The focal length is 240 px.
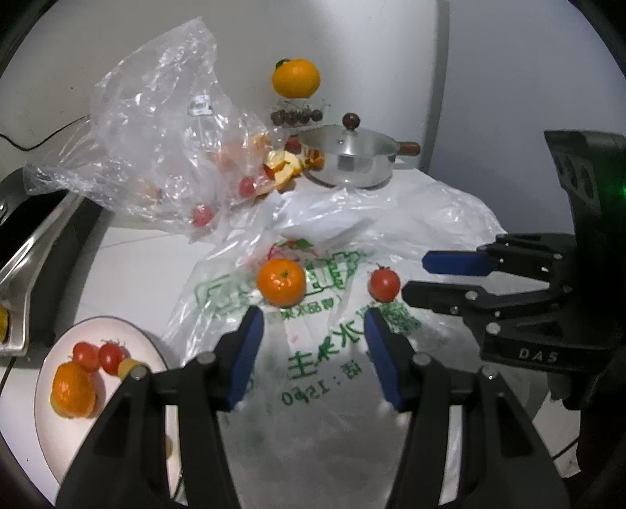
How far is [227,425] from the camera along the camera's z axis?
12.4cm

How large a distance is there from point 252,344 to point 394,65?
0.792m

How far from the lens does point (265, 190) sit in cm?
31.2

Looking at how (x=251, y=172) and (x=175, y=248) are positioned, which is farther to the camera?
(x=251, y=172)

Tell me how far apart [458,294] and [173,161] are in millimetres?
298

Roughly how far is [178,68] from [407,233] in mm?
315

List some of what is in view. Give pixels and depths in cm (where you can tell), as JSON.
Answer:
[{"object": "round orange tangerine", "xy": [281, 281], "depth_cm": 18.3}, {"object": "green-printed plastic bag", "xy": [313, 364], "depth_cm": 16.4}, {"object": "clear box", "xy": [297, 116]}]

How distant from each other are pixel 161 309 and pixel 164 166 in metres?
0.160

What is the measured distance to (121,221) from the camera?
0.298 m

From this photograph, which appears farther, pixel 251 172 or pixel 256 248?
pixel 251 172

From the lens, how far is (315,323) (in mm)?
191

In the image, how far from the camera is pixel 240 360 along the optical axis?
8.0 centimetres

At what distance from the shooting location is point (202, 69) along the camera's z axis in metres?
0.212

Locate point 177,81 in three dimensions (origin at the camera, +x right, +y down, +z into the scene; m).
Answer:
(-0.155, -0.199, 0.192)

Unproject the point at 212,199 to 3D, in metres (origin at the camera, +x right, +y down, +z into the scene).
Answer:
(-0.119, -0.064, 0.265)

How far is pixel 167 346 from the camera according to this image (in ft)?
0.499

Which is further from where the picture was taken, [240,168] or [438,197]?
[240,168]

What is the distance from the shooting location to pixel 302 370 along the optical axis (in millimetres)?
160
